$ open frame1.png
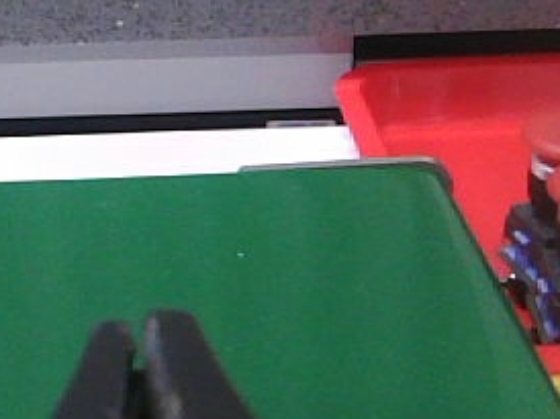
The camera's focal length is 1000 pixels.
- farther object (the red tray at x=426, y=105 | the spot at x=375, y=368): the red tray at x=426, y=105
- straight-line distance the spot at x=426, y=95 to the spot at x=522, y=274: 16.6 cm
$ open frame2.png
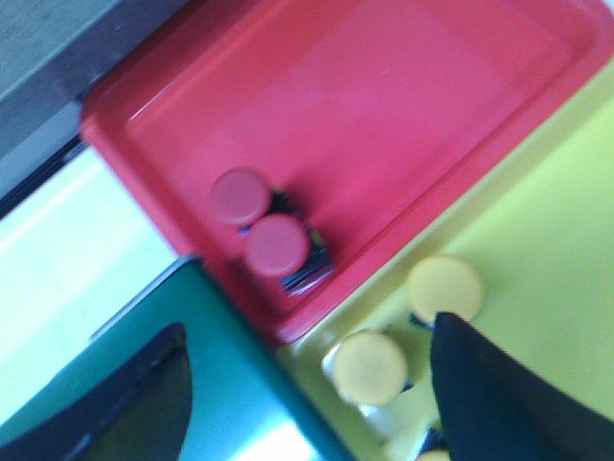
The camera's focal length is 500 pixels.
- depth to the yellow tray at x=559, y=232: 32.2 cm
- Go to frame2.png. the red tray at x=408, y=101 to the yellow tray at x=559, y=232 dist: 13.6 cm
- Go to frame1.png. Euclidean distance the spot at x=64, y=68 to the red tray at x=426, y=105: 19.9 cm
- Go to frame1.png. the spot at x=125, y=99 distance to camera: 56.2 cm
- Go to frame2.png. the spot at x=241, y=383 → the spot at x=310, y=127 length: 19.7 cm
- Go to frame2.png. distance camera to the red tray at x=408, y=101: 36.4 cm
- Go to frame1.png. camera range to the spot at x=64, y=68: 54.5 cm
